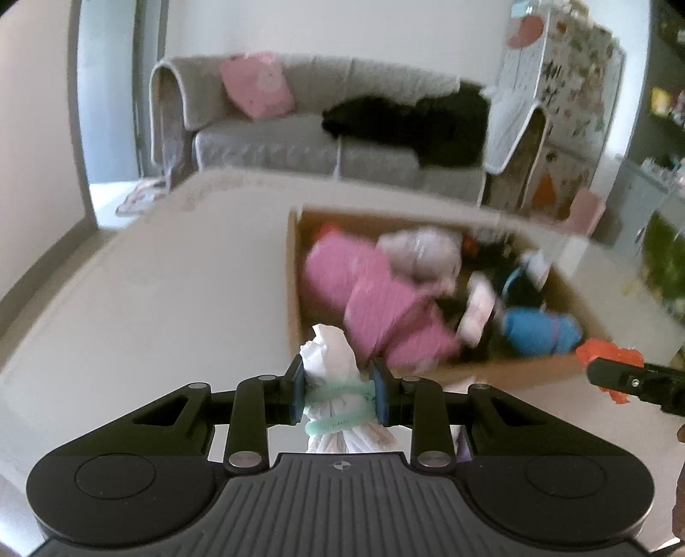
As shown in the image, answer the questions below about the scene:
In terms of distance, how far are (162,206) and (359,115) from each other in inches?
37.61

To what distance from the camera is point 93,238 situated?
1201 millimetres

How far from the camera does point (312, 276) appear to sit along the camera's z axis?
0.904 feet

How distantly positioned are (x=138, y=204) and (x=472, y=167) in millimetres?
1679

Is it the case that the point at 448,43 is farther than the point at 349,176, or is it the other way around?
the point at 448,43

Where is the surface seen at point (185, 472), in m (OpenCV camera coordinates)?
(-0.031, 0.035, 0.050)

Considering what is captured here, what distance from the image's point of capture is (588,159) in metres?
1.171

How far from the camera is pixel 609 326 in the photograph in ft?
1.158

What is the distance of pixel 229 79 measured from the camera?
46.62 inches

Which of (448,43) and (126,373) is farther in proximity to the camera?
(448,43)

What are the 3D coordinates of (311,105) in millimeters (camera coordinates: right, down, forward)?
(-163, -979, 1478)

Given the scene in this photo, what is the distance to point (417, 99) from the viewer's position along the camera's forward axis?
1.412 m

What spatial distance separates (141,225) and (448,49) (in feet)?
5.932

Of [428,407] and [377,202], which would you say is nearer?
[428,407]

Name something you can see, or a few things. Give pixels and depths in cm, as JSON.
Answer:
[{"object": "grey sofa", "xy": [308, 142], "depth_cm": 115.3}, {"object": "cardboard box", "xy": [505, 372], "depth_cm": 23.0}, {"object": "white table", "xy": [150, 309], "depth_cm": 28.7}]

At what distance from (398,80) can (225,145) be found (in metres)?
0.954

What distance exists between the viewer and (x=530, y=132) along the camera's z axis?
974 millimetres

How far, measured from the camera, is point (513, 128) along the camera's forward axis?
3.194 feet
